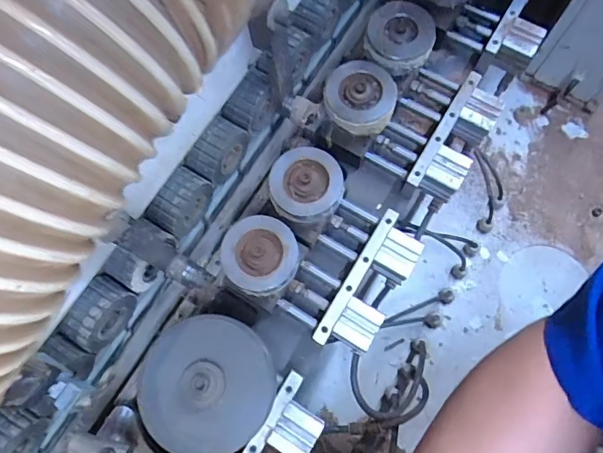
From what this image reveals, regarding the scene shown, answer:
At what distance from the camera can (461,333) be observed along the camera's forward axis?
653mm

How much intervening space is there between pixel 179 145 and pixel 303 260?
0.679ft

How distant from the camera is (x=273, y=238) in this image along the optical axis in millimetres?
444

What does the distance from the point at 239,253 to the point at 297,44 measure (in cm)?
21.4

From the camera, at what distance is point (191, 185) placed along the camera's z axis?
41.0 centimetres

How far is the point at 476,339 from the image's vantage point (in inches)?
25.65

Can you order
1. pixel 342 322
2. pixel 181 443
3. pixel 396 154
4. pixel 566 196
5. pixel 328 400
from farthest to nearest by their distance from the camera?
pixel 566 196 > pixel 328 400 > pixel 396 154 > pixel 342 322 > pixel 181 443

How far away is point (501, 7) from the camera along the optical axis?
2.300 feet

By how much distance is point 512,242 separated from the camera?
27.17 inches

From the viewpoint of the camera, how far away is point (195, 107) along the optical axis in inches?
14.75

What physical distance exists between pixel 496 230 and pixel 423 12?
0.342 meters

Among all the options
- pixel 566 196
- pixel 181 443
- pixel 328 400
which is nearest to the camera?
pixel 181 443

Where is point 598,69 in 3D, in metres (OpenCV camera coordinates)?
(0.446, -0.235, 0.687)

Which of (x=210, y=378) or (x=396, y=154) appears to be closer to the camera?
(x=210, y=378)

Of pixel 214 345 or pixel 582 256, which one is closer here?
pixel 214 345

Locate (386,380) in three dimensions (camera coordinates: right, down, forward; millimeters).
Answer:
(118, 213, 633)

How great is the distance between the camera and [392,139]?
56.2cm

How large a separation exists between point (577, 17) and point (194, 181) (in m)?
0.580

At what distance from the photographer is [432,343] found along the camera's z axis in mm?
649

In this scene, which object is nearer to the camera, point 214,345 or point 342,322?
point 214,345

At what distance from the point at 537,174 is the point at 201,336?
1.932ft

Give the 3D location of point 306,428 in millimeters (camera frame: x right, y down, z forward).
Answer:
(5, 198, 447)

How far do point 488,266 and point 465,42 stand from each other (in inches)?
12.52
